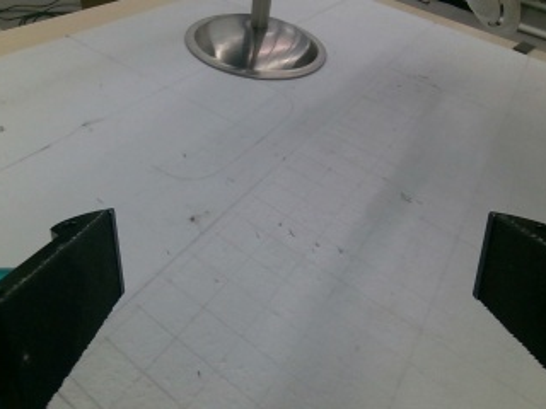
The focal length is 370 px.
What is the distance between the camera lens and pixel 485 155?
317 mm

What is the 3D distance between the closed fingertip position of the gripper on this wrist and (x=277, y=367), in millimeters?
86

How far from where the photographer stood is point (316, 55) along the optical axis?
39.1cm

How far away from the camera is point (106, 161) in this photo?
240 millimetres

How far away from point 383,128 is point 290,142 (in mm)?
89

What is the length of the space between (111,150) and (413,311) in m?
0.213

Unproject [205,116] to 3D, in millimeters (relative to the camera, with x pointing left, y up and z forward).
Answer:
(54, 70, 292)

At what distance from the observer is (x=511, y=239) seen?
7.9 cm

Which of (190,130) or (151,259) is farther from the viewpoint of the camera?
(190,130)

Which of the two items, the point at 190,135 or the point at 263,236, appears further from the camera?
the point at 190,135

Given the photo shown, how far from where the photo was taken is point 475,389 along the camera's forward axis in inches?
6.94

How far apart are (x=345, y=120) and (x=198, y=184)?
15.0cm

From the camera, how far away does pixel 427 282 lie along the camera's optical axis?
216 millimetres

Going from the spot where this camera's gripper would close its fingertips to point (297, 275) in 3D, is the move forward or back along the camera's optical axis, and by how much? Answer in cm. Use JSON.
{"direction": "forward", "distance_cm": 9.0}

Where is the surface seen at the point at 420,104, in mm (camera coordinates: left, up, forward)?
(-143, 97, 362)

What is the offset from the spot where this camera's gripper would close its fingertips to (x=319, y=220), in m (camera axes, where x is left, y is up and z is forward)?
(-0.023, -0.003, 0.121)

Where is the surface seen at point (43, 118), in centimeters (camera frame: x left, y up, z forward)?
(16.6, 6.2, 26.1)

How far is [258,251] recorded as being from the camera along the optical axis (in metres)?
0.211

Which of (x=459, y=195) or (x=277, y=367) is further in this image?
(x=459, y=195)

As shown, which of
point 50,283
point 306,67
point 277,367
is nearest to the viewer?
point 50,283

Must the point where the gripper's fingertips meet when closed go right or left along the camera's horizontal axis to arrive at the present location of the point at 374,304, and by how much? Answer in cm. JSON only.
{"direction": "right", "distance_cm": 4.8}

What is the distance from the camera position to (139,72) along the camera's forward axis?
323 millimetres

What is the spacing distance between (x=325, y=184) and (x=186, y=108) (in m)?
0.129

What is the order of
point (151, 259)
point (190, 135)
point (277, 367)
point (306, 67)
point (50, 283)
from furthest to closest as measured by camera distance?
point (306, 67)
point (190, 135)
point (151, 259)
point (277, 367)
point (50, 283)

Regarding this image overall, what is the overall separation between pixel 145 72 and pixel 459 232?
0.283m

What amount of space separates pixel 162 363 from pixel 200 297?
1.42 inches

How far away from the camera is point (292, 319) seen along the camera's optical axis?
0.185m
